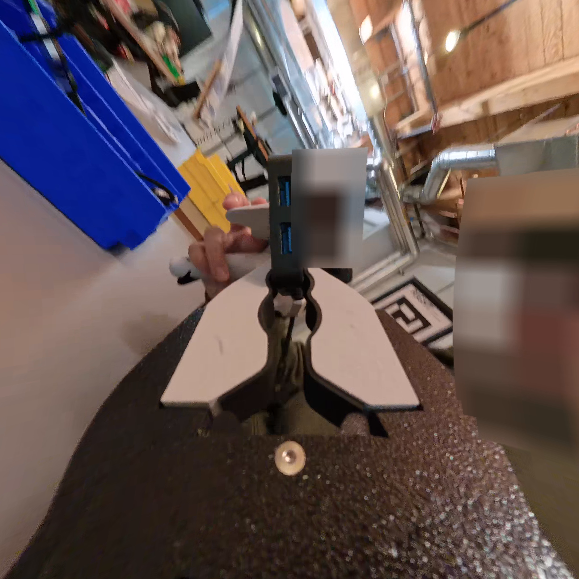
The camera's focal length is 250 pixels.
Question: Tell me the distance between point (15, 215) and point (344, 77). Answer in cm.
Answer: 405.4 centimetres.

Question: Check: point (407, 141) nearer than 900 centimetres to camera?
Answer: Yes.

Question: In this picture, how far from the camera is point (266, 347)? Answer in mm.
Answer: 78 millimetres.

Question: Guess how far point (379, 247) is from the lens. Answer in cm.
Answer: 433.1 centimetres.

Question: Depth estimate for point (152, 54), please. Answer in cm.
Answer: 283.0 centimetres.

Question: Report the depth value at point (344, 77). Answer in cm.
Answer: 315.9 centimetres.

